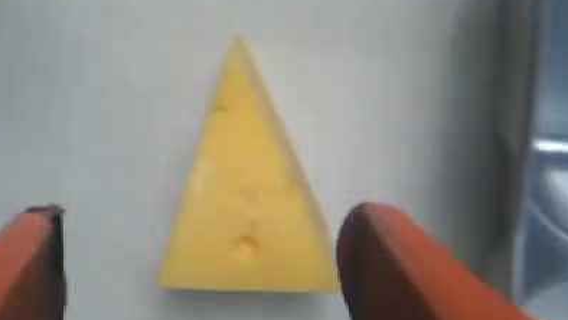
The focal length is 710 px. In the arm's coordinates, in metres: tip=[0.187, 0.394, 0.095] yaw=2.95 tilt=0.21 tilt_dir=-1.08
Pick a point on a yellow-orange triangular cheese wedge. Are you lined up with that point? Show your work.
Yellow-orange triangular cheese wedge: at (240, 201)
Where the gripper would land: (245, 131)
Gap right in the image ≈ -0.001 m
Gap up in the image ≈ -0.019 m
Image right, in the arm's axes = (cos(yaw), sin(yaw)) = (cos(2.95), sin(2.95)) = (-0.982, 0.190)
Image up, in the arm's axes = (-sin(yaw), cos(yaw)) = (-0.190, -0.982)
Move = gap right × image right + gap up × image up = -0.001 × (-0.982, 0.190) + (-0.019) × (-0.190, -0.982) = (0.005, 0.018) m
New position = tip + move = (0.187, 0.394) + (0.005, 0.018) = (0.192, 0.412) m
Distance to move = √(0.005² + 0.018²) = 0.019 m
Lined up (within 0.02 m)? 0.019 < 0.02, so yes
